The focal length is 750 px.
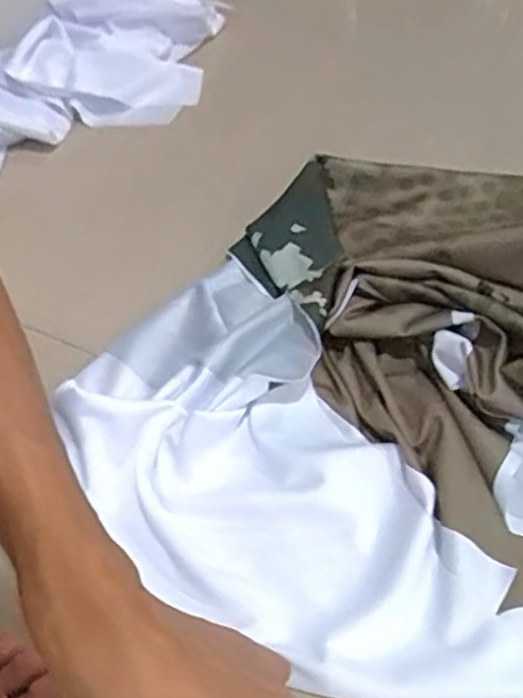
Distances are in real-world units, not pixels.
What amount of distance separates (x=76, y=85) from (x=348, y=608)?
1.831 feet

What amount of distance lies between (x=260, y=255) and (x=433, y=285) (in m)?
0.136

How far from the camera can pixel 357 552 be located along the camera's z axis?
0.393m

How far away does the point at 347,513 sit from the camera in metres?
0.405

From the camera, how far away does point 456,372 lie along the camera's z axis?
0.435 m

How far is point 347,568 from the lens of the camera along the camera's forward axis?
388 mm

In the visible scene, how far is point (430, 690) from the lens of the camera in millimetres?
326

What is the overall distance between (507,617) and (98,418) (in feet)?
0.807

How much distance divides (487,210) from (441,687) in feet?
1.224

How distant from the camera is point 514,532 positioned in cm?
39.2

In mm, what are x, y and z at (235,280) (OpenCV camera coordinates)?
(-16, -44, 553)

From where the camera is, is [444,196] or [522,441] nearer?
[522,441]

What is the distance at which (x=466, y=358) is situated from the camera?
0.426 metres

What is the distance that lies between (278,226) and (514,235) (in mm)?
168

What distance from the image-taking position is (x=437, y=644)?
34.5 cm

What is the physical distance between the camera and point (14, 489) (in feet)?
0.896

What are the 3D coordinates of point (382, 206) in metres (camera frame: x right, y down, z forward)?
(0.096, -0.105, 0.599)

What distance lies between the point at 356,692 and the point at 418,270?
25.7cm

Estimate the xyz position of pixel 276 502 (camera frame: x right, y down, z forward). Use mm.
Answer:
(9, 87, 415)
